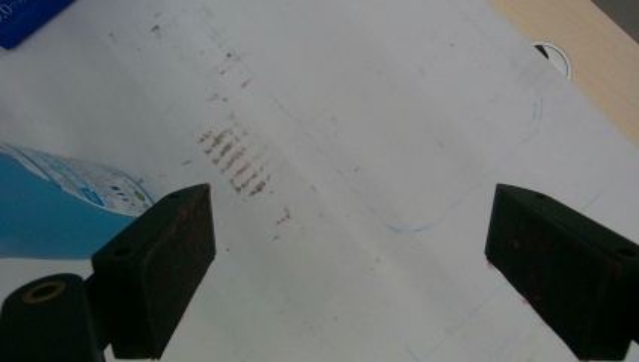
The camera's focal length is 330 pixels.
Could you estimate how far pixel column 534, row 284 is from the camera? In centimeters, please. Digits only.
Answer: 8
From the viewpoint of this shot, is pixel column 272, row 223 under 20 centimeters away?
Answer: no
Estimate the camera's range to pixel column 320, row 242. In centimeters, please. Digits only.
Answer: 28
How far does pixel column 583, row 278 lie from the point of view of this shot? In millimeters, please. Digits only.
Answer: 63
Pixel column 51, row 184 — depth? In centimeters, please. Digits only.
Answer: 19
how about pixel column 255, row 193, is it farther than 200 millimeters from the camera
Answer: yes
